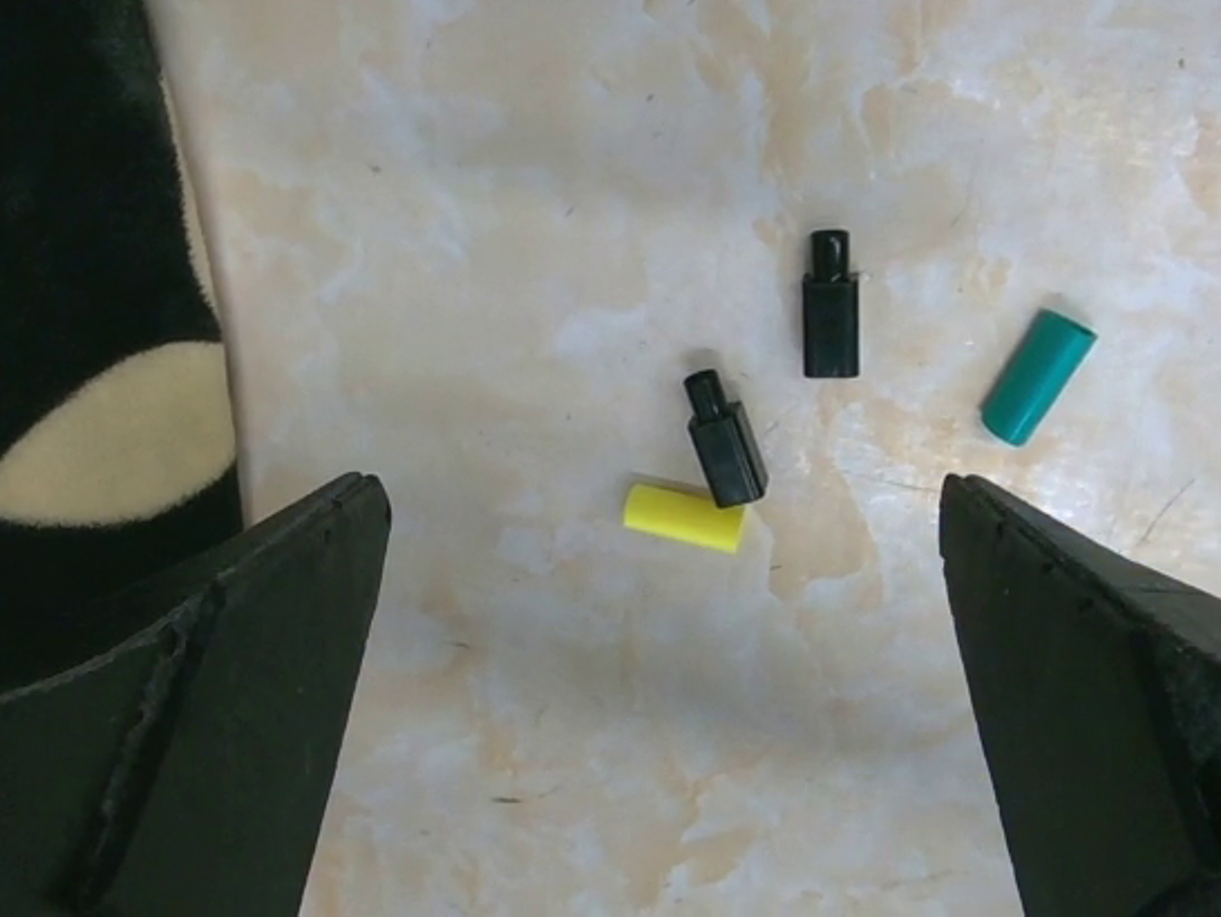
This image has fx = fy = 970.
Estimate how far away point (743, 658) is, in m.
0.266
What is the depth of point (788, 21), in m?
0.212
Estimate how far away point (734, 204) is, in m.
0.227
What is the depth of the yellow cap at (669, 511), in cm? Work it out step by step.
Actual span ~ 3.1 cm
Endpoints: (625, 501), (742, 529)
Span in pixels = sqrt((742 - 625)**2 + (529 - 501)**2) = 120 px
Distance from the camera = focal length * actual span / span in pixels = 970 * 3.1 / 120 = 25.1 cm
